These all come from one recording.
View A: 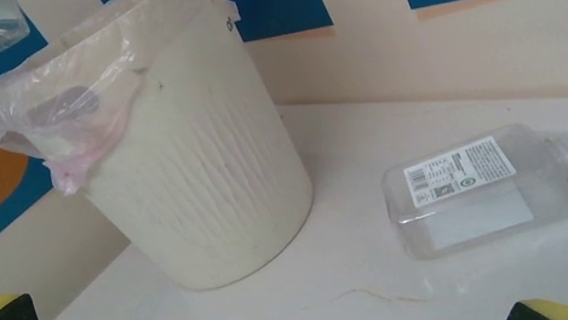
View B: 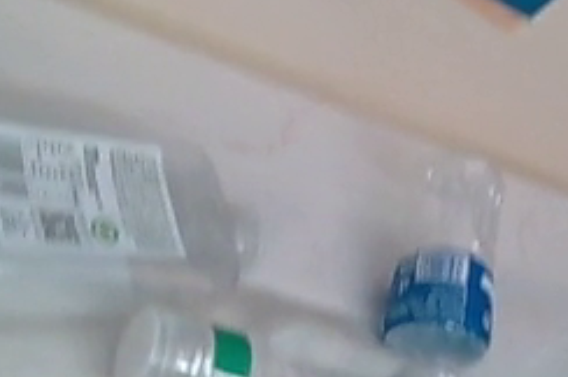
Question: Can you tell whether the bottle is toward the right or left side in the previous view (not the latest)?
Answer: Right

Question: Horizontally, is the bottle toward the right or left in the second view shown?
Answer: Right

